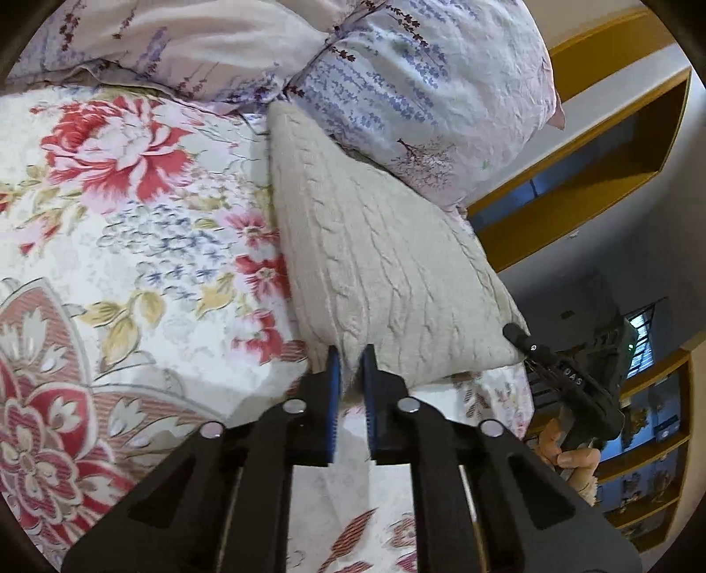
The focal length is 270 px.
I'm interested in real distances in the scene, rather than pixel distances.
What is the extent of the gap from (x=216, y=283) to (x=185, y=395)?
0.060 m

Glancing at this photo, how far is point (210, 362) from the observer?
0.110 metres

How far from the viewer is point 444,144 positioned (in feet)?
1.096

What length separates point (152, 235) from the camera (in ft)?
0.364

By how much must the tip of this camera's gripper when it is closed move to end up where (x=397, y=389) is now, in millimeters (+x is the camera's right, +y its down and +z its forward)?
(17, 2, -38)

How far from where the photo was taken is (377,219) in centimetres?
19.6

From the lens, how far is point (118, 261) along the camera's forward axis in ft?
0.303

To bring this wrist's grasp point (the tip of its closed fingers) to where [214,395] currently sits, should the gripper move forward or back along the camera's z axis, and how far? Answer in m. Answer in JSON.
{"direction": "back", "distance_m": 0.027}

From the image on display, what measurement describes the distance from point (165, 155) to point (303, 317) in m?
0.143

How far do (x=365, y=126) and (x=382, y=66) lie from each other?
81 mm

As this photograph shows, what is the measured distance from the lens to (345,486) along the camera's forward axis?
12.4 cm

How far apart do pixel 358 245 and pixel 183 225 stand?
10.4 cm

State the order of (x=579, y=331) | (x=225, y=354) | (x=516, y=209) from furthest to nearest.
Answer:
(x=579, y=331) > (x=516, y=209) > (x=225, y=354)

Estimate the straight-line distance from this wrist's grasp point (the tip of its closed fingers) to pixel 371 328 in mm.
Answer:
20

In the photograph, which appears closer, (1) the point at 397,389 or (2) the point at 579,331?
(1) the point at 397,389

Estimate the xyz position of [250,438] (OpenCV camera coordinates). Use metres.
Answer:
(-0.029, 0.043, 0.066)

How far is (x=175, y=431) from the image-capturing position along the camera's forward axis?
8.4 cm

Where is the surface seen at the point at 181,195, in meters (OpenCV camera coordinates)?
(-0.102, -0.055, 0.133)

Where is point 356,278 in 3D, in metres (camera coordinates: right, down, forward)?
(0.003, -0.005, 0.146)

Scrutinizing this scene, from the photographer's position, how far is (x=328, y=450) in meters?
0.067

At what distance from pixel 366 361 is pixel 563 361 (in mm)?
249

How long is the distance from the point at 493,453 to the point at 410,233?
0.192m

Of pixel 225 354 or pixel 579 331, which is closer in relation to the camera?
pixel 225 354

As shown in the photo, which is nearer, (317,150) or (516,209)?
(317,150)

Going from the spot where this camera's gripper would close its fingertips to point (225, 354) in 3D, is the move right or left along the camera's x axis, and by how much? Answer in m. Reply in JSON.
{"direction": "left", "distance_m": 0.060}

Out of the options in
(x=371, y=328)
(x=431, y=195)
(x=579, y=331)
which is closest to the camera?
(x=371, y=328)

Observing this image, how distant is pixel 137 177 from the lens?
0.369 feet
